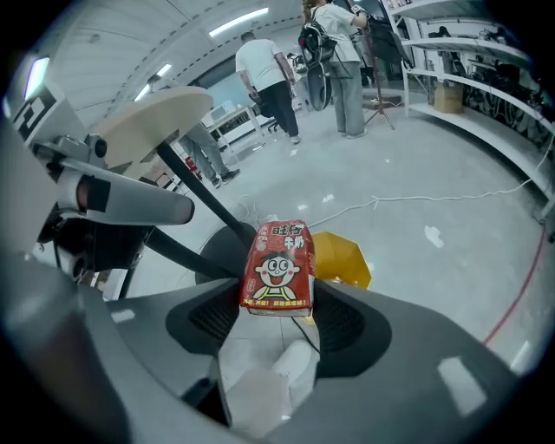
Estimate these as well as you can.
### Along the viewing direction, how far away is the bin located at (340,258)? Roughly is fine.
Its depth is about 39 centimeters.

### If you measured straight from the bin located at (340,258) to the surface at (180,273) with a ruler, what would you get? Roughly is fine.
About 118 centimeters.

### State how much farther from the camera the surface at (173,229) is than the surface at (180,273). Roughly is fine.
Just about 67 centimeters.

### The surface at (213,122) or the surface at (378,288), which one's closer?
I'd say the surface at (378,288).

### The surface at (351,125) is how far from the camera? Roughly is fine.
106 centimeters, roughly.

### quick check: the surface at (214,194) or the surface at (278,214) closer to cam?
The surface at (278,214) is nearer.

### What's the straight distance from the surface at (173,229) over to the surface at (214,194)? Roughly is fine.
About 78 centimeters apart.

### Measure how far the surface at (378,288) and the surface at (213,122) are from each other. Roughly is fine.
Just about 298 centimeters.

